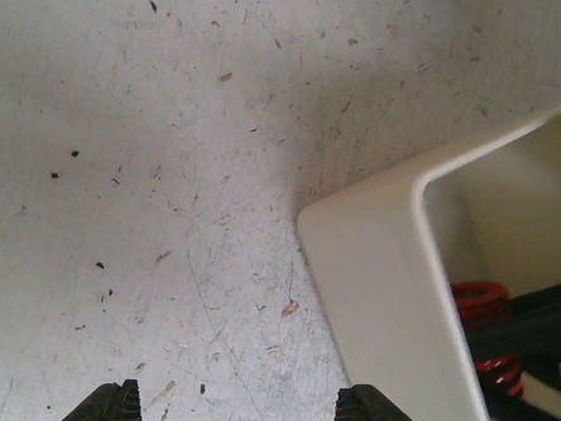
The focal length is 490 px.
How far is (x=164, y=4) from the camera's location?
0.576 feet

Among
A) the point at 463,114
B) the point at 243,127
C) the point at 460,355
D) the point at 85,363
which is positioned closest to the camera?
the point at 460,355

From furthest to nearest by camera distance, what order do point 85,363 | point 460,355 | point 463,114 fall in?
point 463,114
point 85,363
point 460,355

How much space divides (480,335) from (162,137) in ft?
0.445

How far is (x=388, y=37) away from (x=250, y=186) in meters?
0.098

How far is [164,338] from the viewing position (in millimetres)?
166

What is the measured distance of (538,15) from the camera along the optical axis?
0.928 feet

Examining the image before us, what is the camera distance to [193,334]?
0.172m

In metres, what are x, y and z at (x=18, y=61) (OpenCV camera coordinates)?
(-0.082, -0.047, 0.150)

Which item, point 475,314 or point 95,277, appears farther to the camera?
point 475,314

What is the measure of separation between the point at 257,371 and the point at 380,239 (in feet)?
0.248

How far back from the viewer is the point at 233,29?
188 millimetres

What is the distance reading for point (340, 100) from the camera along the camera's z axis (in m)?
0.211

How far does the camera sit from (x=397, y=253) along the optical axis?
13.8cm

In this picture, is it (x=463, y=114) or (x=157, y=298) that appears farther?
(x=463, y=114)

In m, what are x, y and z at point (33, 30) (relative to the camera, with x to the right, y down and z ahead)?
(-0.078, -0.057, 0.153)

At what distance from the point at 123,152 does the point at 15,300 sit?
5.9cm

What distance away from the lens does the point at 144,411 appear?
0.529ft

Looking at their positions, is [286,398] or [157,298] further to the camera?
[286,398]

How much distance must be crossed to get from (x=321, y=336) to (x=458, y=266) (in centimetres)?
7.9

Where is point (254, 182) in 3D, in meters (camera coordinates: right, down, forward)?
(-0.010, -0.010, 0.188)

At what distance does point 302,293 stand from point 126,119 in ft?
0.305

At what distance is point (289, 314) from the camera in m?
0.192
